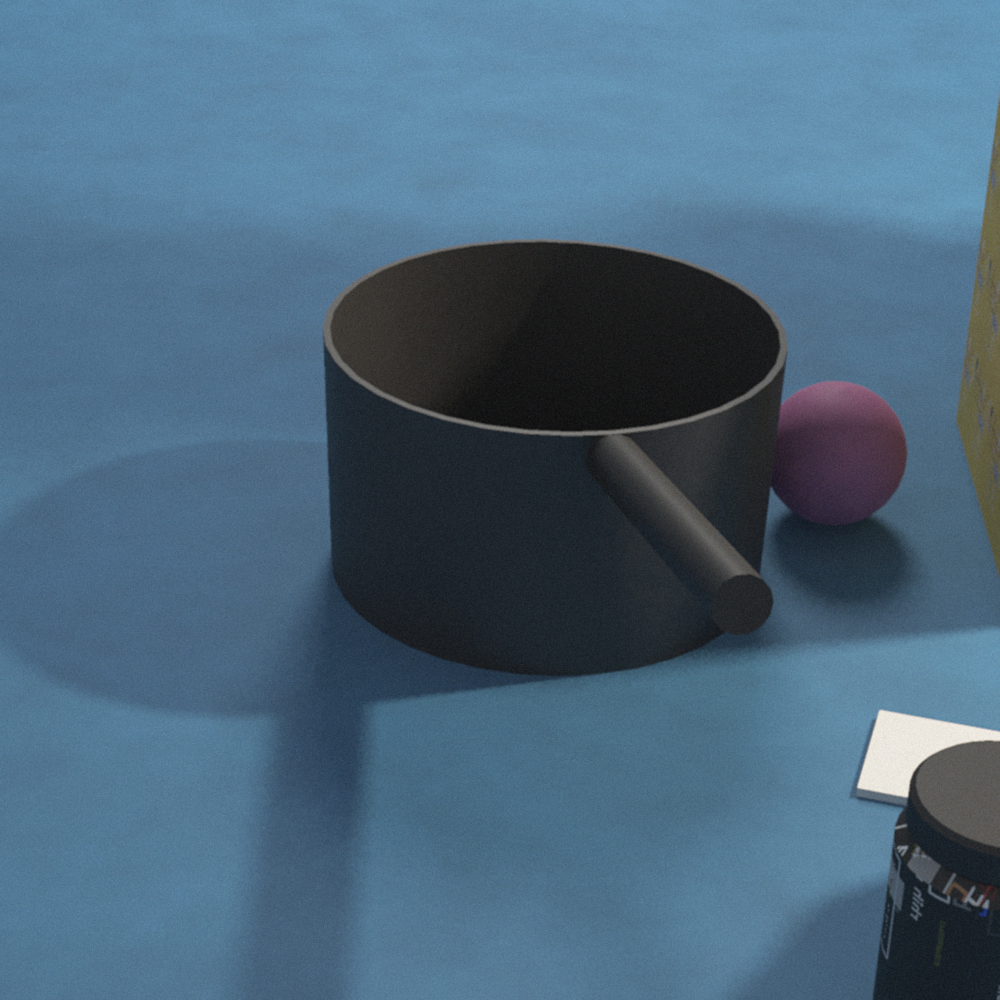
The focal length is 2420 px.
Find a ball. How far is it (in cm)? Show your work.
Location: (837, 453)
Opposite edges: (832, 524), (849, 383)
Size in pixels = sqrt((849 - 832)^2 + (524 - 383)^2) = 142 px
Physical size: about 6.5 cm
Depth = focal length * physical size / size in pixels = 2420 * 6.5 / 142 = 110.8 cm
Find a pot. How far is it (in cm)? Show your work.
Location: (540, 505)
Opposite edges: (328, 457), (773, 457)
Size in pixels = 773 - 328 = 445 px
Physical size: about 19.0 cm
Depth = focal length * physical size / size in pixels = 2420 * 19.0 / 445 = 103.3 cm
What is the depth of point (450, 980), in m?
0.844
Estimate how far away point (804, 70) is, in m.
1.713
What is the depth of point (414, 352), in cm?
113.0
